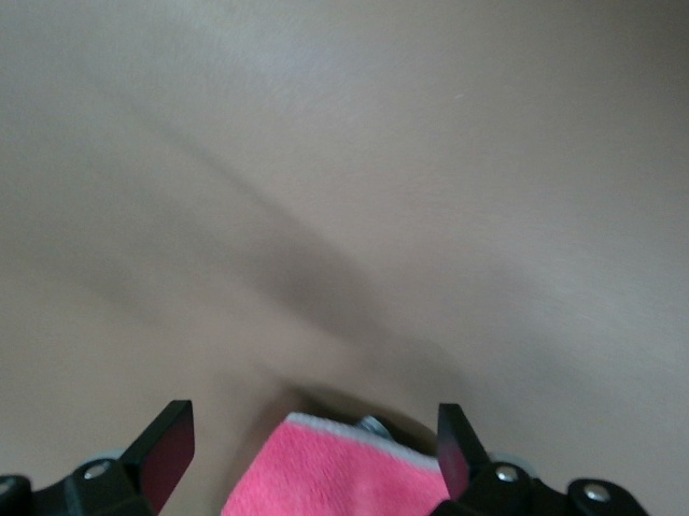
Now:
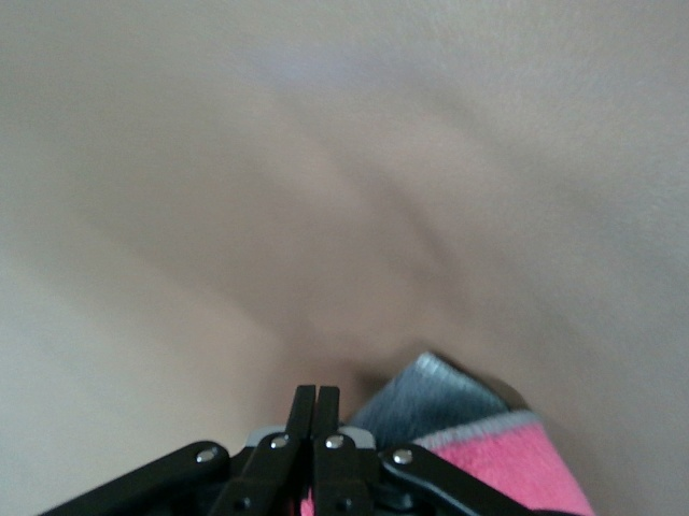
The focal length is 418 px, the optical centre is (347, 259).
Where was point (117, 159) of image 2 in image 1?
[30, 304]
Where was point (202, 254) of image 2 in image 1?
[108, 379]
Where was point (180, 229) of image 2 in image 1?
[88, 360]
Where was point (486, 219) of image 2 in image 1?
[330, 340]
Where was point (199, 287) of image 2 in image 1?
[103, 408]
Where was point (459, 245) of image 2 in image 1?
[314, 359]
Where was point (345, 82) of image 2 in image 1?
[229, 252]
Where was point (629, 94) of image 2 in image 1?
[403, 264]
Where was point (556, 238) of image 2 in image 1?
[375, 349]
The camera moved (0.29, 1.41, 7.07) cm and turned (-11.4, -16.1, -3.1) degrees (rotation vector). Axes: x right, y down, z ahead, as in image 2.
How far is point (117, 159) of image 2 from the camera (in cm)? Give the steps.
In image 1: (30, 304)
Lens distortion: small
Without the rotation = (30, 304) rotated by (11.4, 16.1, 3.1) degrees = (186, 208)
Disparity in x = 186 − 117 = 69 px
Pixels from centre = 186 − 347 = -161 px
Depth = (focal length × move right − pixels from centre × move ahead) / disparity = (418 × 0.29 − (-161) × 7.07) / 69 = (121.22 − (-1138.27)) / 69 = 1259.49 / 69 = 18.3 cm
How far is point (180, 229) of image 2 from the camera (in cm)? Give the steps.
In image 1: (88, 360)
Lens distortion: small
Without the rotation = (88, 360) rotated by (11.4, 16.1, 3.1) degrees = (231, 259)
Disparity in x = 231 − 180 = 51 px
Pixels from centre = 231 − 347 = -116 px
Depth = (focal length × move right − pixels from centre × move ahead) / disparity = (418 × 0.29 − (-116) × 7.07) / 51 = (121.22 − (-820.12)) / 51 = 941.34 / 51 = 18.5 cm
